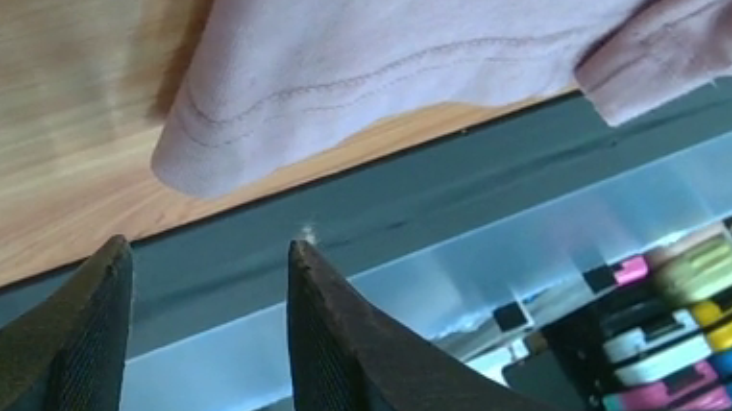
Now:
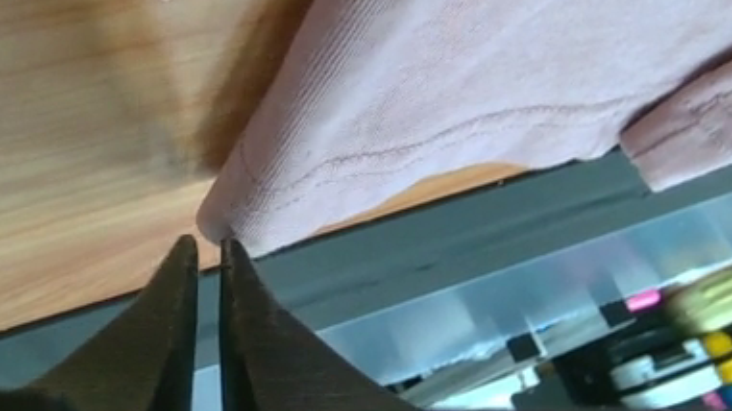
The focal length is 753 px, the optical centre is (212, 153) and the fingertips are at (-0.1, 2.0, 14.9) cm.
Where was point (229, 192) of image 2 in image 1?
[177, 131]
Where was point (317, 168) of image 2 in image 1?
[265, 100]
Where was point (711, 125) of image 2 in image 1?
[661, 55]
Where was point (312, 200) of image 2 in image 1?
[263, 137]
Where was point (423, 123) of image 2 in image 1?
[369, 54]
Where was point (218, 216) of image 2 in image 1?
[168, 154]
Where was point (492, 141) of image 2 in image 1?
[444, 76]
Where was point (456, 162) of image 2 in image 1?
[409, 100]
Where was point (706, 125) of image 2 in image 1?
[656, 56]
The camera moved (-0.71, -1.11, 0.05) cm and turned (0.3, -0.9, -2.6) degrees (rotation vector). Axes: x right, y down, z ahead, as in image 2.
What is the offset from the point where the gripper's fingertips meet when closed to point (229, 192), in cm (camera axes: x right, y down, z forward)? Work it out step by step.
In image 1: (177, 131)
Lens distortion: small
Corrected for the turn = (177, 131) rotated by (-0.3, 0.9, 2.6) degrees = (190, 134)
Shift in y = 134 - 192 = -58 px
Pixels from centre = 134 - 153 = -19 px
Depth = (focal length * move down - pixels from centre * move ahead) / shift = (753 * (-1.11) - (-19) * 0.05) / (-58) = (-835.83 - (-0.95)) / (-58) = -834.88 / (-58) = 14.4 cm
Right of the camera = (x - centre x) * depth / focal length = (229 - 212) * 14.4 / 753 = 0.3 cm
Down from the camera = (y - centre y) * depth / focal length = (192 - 153) * 14.4 / 753 = 0.7 cm
Offset = (right, down, depth) - fingertips = (0.3, 0.7, 14.4) - (-0.1, 2.0, 14.9) = (0.4, -1.3, -0.5) cm
Between the fingers? maybe
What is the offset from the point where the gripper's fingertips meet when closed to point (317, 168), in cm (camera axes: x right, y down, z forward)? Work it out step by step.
In image 1: (265, 100)
Lens distortion: small
Corrected for the turn = (265, 100) rotated by (-0.3, 0.9, 2.6) degrees = (279, 107)
Shift in y = 107 - 168 = -61 px
Pixels from centre = 107 - 153 = -46 px
Depth = (focal length * move down - pixels from centre * move ahead) / shift = (753 * (-1.11) - (-46) * 0.05) / (-61) = (-835.83 - (-2.3)) / (-61) = -833.53 / (-61) = 13.7 cm
Right of the camera = (x - centre x) * depth / focal length = (317 - 212) * 13.7 / 753 = 1.9 cm
Down from the camera = (y - centre y) * depth / focal length = (168 - 153) * 13.7 / 753 = 0.3 cm
Offset = (right, down, depth) - fingertips = (1.9, 0.3, 13.7) - (-0.1, 2.0, 14.9) = (2.0, -1.7, -1.2) cm
Between the fingers? no
